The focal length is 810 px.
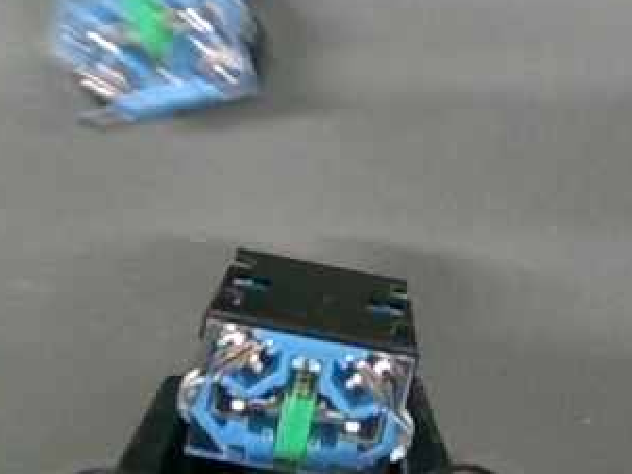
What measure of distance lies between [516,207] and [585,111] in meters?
0.03

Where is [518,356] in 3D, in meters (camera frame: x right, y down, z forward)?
(0.048, 0.028, 0.192)

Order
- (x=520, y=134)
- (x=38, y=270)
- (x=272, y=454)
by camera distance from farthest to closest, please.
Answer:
(x=38, y=270) → (x=520, y=134) → (x=272, y=454)

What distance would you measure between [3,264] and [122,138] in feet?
0.14

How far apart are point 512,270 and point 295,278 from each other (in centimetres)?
6.1

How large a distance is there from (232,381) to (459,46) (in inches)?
3.28

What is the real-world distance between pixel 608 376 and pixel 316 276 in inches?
3.36

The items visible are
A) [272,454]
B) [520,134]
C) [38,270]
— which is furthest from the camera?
[38,270]

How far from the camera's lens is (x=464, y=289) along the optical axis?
18.7 centimetres

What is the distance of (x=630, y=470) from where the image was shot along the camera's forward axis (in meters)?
0.20

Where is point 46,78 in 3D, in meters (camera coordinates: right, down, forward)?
(-0.059, -0.035, 0.176)

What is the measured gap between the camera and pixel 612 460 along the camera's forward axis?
201 mm

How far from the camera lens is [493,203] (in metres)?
0.18

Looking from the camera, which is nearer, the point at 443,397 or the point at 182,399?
the point at 182,399

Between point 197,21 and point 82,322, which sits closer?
point 197,21

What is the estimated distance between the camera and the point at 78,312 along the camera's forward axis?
0.20m

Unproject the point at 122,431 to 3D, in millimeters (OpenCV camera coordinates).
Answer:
(-48, 48, 208)

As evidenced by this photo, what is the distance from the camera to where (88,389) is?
205 mm

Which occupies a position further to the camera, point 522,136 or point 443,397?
point 443,397

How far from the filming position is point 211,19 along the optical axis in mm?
141

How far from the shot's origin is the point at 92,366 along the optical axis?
202 mm

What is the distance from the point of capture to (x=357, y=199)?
0.18m

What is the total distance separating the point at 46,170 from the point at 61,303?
33 mm
